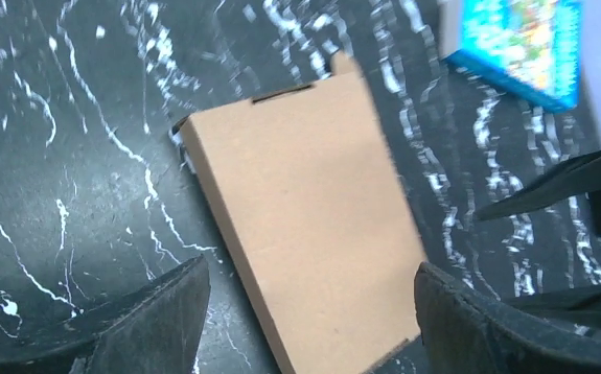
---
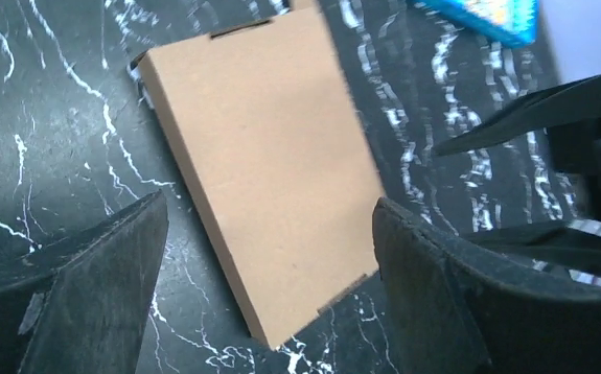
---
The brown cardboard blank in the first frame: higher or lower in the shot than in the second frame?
Lower
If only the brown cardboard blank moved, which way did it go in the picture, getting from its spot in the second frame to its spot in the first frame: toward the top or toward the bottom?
Toward the bottom
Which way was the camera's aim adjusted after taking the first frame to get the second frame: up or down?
Down
